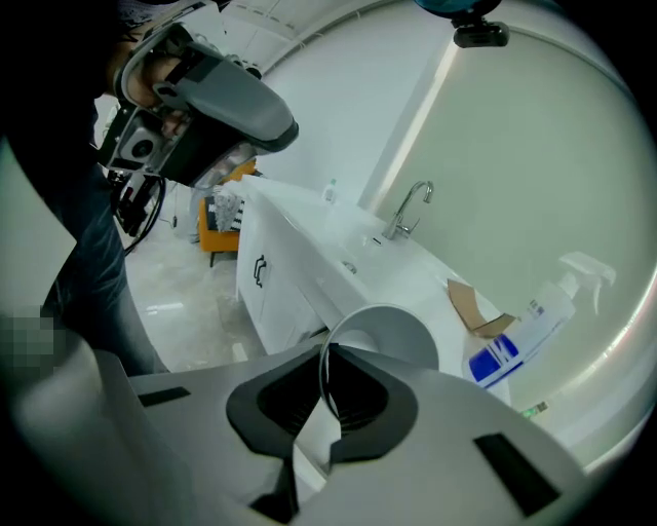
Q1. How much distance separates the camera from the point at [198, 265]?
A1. About 106.5 centimeters

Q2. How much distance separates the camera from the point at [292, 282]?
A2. About 39.1 centimeters

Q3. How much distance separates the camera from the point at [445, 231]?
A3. About 62.0 centimeters

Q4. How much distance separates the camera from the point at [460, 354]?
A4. About 19.3 centimeters

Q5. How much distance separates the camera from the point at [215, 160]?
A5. About 7.9 centimeters

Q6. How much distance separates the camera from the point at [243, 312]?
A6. About 95.7 centimeters

